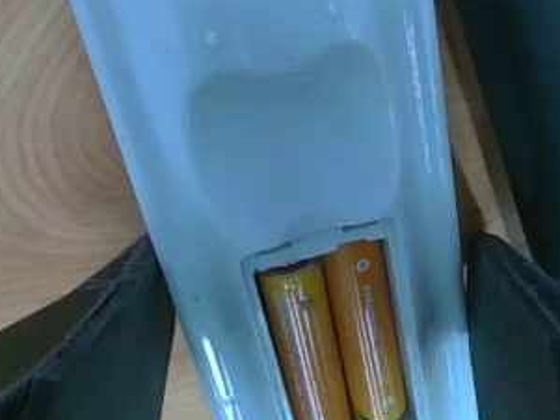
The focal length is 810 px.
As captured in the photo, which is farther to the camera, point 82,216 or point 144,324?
point 82,216

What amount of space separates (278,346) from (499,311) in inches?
1.47

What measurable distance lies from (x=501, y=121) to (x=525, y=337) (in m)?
0.035

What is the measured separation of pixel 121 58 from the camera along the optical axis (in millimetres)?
111

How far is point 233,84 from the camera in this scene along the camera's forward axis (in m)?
0.112

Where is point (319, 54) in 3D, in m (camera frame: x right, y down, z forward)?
(0.005, -0.022, 0.110)

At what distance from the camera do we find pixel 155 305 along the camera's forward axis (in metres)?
0.130

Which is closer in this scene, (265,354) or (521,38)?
(521,38)

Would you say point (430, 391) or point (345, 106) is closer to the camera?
point (345, 106)

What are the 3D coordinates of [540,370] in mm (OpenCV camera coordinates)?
(31, 19, 96)

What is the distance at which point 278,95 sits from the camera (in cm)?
11.3

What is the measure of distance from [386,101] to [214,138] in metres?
0.025

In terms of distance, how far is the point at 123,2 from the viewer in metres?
0.107

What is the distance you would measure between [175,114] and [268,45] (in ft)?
0.056

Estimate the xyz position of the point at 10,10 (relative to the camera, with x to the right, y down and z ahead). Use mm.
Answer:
(-43, -32, 130)

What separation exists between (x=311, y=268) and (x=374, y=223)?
12mm

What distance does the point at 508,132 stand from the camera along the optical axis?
0.122 m

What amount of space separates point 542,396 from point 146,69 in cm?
6.7

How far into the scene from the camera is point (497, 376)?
120mm

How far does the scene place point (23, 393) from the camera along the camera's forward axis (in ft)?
0.260

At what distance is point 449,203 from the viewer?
0.124 m
